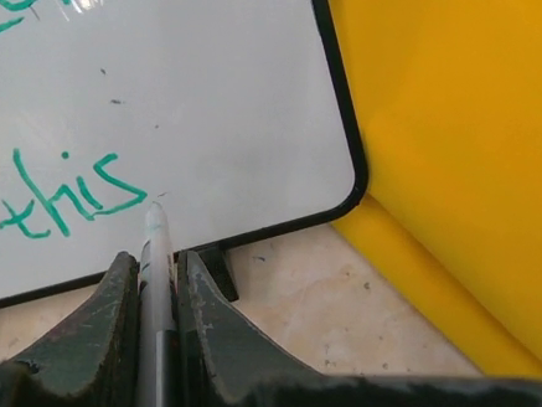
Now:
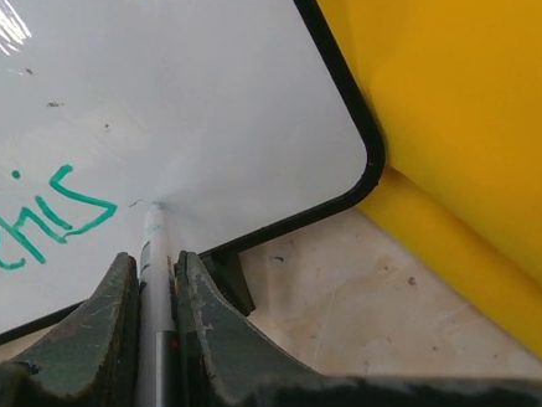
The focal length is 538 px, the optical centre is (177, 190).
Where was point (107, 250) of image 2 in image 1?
[127, 232]
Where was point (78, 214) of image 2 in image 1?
[111, 196]
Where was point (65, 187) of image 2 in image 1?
[106, 172]
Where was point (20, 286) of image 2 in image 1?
[39, 254]
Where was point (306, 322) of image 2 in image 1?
[281, 310]
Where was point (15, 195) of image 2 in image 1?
[59, 173]
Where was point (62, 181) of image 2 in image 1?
[105, 167]
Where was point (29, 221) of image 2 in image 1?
[64, 197]
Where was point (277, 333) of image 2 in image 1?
[255, 318]
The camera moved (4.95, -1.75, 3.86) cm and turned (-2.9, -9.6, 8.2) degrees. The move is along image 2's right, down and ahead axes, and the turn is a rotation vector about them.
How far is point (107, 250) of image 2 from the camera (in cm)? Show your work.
Same point in image 1: (127, 232)
Lens distortion: small
With the camera's turn undone = (127, 232) rotated by (2.9, 9.6, -8.2) degrees = (222, 205)
Shift in x = 222 − 107 = 115 px
Pixels from centre = 222 − 177 = 45 px
Depth = (focal length × move right − pixels from centre × move ahead) ÷ shift = (538 × 4.95 − 45 × 3.86) ÷ 115 = (2663.1 − 173.7) ÷ 115 = 2489.4 ÷ 115 = 21.6 cm
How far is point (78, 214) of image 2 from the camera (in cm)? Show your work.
Same point in image 1: (111, 196)
Lens distortion: small
With the camera's turn undone = (111, 196) rotated by (2.9, 9.6, -8.2) degrees = (201, 172)
Shift in x = 201 − 78 = 123 px
Pixels from centre = 201 − 177 = 24 px
Depth = (focal length × move right − pixels from centre × move ahead) ÷ shift = (538 × 4.95 − 24 × 3.86) ÷ 123 = (2663.1 − 92.64) ÷ 123 = 2570.46 ÷ 123 = 20.9 cm
